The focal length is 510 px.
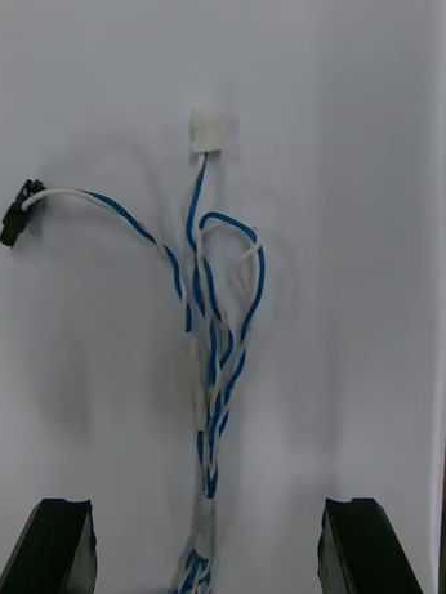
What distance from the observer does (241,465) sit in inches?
4.79

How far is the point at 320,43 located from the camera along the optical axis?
0.092 meters

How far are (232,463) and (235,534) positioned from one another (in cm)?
2.0

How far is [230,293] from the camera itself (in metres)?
0.108

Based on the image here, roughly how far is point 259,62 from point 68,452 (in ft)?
0.319

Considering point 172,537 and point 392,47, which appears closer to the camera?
point 392,47

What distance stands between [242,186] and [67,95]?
0.039m

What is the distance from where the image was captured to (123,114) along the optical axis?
97 millimetres

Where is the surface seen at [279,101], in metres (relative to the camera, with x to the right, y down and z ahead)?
(0.011, -0.037, 0.095)

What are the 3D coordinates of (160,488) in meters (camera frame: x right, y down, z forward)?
(-0.015, 0.046, 0.125)

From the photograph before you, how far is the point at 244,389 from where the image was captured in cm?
11.5

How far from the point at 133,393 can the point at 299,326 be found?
41mm

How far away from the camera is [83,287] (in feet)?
0.359

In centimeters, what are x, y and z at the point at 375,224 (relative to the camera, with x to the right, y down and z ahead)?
(3.1, -1.5, 10.2)

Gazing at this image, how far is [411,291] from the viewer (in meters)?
0.106

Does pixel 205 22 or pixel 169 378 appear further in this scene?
pixel 169 378

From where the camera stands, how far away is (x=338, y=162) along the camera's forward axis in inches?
3.88

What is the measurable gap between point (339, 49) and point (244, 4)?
0.76 inches

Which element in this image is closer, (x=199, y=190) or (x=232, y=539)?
(x=199, y=190)

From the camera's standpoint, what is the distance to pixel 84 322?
0.112 m
